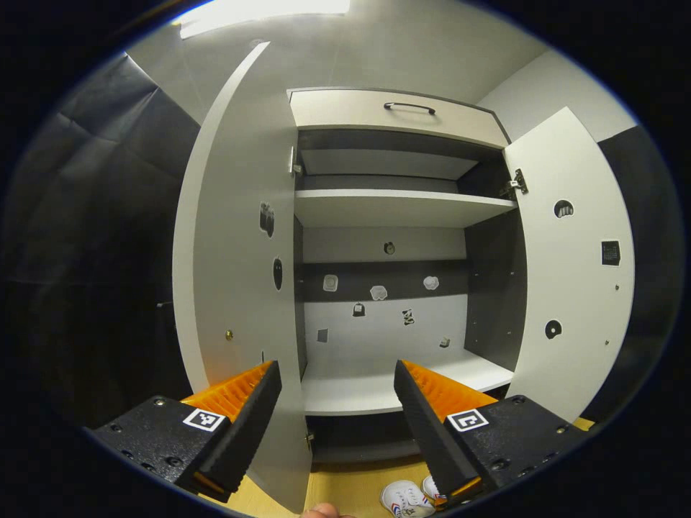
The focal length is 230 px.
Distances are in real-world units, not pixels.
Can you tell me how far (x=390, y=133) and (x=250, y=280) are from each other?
427 millimetres

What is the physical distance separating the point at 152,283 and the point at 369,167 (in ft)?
2.220

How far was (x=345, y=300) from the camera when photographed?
1.962ft

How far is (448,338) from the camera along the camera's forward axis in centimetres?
59.3

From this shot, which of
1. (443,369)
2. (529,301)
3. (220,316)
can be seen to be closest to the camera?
(220,316)

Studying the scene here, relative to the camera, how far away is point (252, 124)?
0.159 metres

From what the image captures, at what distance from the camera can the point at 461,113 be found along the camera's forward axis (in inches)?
15.73

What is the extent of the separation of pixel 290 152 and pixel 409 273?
0.446 metres

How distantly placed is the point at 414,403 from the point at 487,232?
1.798 ft

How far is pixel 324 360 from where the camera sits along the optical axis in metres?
0.593

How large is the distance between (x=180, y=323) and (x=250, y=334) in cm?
8.1

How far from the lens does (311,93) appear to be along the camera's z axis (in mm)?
398

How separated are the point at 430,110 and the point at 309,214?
0.393 metres

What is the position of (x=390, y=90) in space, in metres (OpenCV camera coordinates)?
(0.113, -0.462, 0.405)

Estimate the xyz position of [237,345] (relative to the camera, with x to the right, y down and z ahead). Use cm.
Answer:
(-7.4, 6.8, 13.7)

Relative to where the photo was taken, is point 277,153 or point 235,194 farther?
point 277,153

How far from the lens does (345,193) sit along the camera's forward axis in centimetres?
38.0

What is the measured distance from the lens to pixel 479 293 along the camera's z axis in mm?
543

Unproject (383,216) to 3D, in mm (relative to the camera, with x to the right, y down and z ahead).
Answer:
(86, -108, 507)

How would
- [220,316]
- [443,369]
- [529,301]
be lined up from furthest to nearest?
[443,369] → [529,301] → [220,316]

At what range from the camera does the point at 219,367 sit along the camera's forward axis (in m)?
0.105

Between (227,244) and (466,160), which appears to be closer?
(227,244)

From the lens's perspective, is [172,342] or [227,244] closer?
[227,244]
